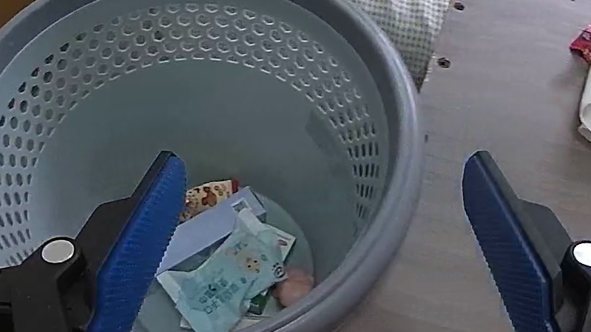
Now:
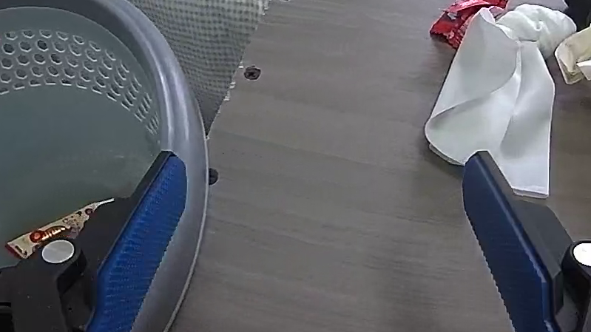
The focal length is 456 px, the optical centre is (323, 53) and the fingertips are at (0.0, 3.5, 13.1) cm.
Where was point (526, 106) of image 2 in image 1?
out of view
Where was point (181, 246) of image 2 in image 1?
[406, 192]
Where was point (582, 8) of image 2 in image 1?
out of view
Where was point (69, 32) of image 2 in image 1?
[258, 11]
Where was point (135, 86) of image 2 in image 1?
[325, 66]
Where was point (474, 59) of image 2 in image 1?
out of view
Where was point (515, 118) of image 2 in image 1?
out of view
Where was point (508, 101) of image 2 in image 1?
out of view
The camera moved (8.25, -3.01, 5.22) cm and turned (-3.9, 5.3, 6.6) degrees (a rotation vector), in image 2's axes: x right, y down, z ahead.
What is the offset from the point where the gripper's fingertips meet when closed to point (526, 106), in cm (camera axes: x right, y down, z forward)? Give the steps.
Same point in image 1: out of view, so can't triangulate
Depth ≈ 19.9 cm
Right of the camera ≈ 9.5 cm
Down from the camera ≈ 2.5 cm
From the fingertips = (right, down, depth) − fingertips = (9.5, 2.5, 19.9) − (0.0, 3.5, 13.1) = (9.5, -1.0, 6.8) cm
Between the fingers? no
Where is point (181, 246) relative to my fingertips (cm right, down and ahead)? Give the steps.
Same point in image 1: (406, 192)
Lens distortion: too large to triangulate
Depth ≈ 15.4 cm
Right of the camera ≈ -5.3 cm
Down from the camera ≈ 7.2 cm
From the fingertips = (right, down, depth) − fingertips = (-5.3, 7.2, 15.4) − (0.0, 3.5, 13.1) = (-5.3, 3.7, 2.3) cm
Between the fingers? no
